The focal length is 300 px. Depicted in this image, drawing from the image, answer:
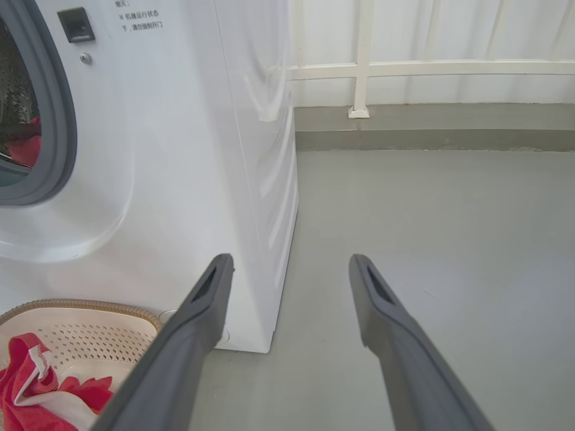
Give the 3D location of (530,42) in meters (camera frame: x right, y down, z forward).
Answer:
(0.806, -0.576, 0.999)

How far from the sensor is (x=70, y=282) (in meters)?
0.41

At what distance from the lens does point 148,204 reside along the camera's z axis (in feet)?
0.97

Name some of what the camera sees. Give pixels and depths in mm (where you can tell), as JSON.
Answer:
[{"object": "white rail", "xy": [436, 68], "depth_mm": 1038}, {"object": "grey ring", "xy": [60, 120]}]

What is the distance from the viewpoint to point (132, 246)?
339mm

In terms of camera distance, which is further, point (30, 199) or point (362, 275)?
point (30, 199)

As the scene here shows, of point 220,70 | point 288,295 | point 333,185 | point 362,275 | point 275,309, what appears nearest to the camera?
point 362,275

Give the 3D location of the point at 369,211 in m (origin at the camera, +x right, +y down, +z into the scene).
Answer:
(0.217, -0.011, 0.797)

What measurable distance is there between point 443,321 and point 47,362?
0.61 m

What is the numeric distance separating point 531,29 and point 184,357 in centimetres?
138.0

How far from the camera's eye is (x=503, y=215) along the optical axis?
0.74 metres

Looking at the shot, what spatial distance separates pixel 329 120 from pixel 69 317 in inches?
38.94

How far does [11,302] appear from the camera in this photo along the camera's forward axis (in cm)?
47.9

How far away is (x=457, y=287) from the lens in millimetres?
575

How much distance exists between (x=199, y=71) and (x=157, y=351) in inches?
8.16

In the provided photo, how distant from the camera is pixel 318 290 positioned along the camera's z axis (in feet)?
1.94

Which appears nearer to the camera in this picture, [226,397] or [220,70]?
[220,70]

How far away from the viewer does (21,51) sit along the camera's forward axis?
0.782 ft
